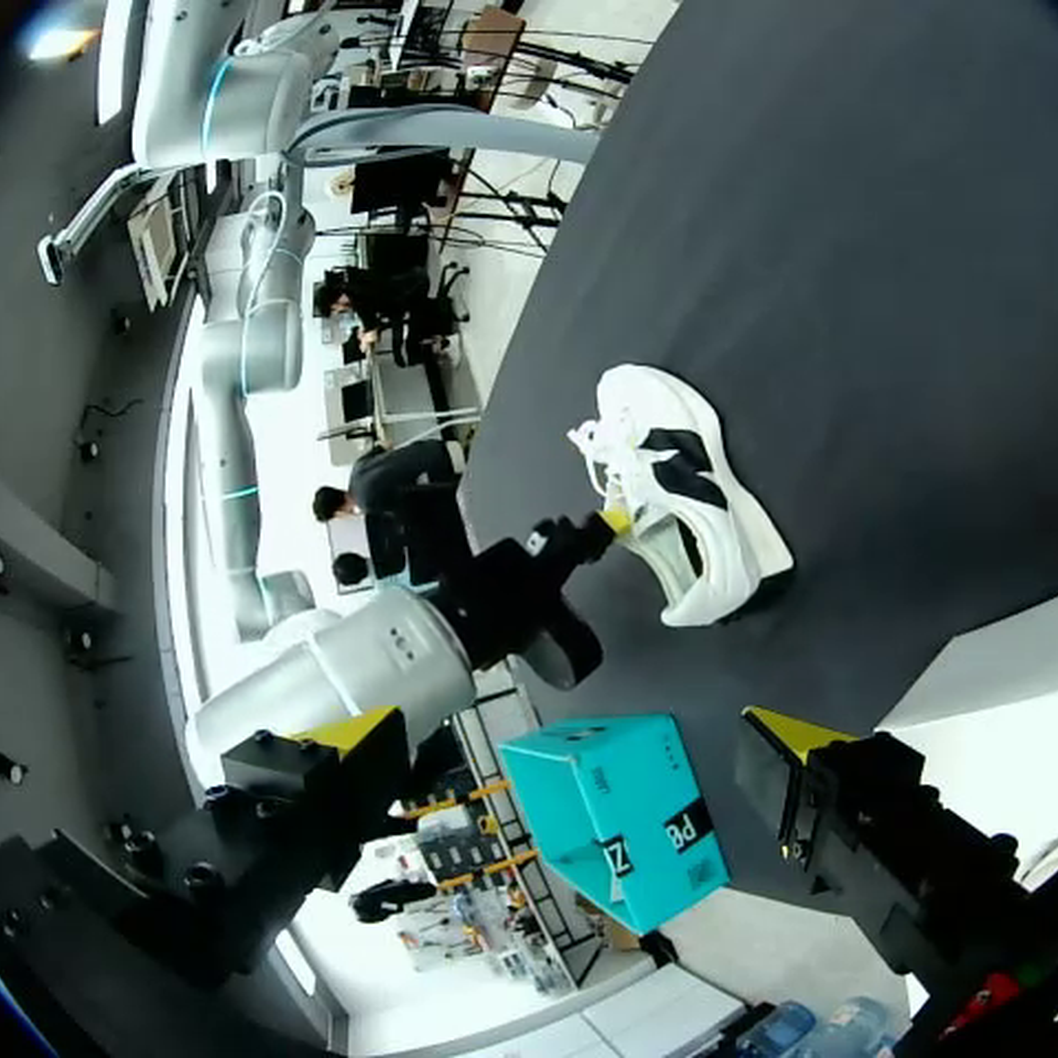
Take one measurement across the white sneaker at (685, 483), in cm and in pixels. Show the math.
Physical size ≈ 10.6 cm
Edges: (626, 515), (728, 461)
Apparent size = √((728 − 626)² + (515 − 461)²) = 115 px
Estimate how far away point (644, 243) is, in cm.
44.2
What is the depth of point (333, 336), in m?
3.762
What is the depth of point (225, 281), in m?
3.480
